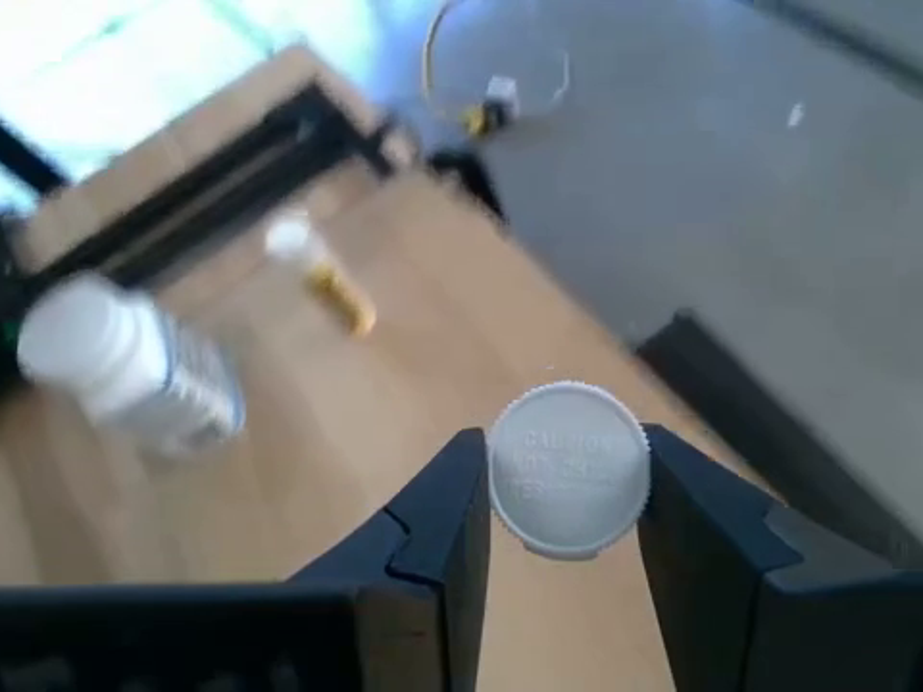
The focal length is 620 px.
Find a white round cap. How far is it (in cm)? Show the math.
Pixel: (566, 439)
Edge pixels: (568, 381), (568, 558)
Size in the image = 558 - 381 = 177 px
Real size ~ 2.7 cm
Distance from the camera = focal length * real size / size in the image = 620 * 2.7 / 177 = 9.5 cm
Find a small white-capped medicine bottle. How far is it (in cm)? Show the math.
Pixel: (110, 352)
Edge pixels: (37, 302), (230, 436)
Size in the image = sqrt((230 - 37)**2 + (436 - 302)**2) = 235 px
Real size ~ 9.1 cm
Distance from the camera = focal length * real size / size in the image = 620 * 9.1 / 235 = 24.0 cm
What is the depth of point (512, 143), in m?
1.626
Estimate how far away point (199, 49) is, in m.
1.893
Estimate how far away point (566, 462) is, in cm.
9.6
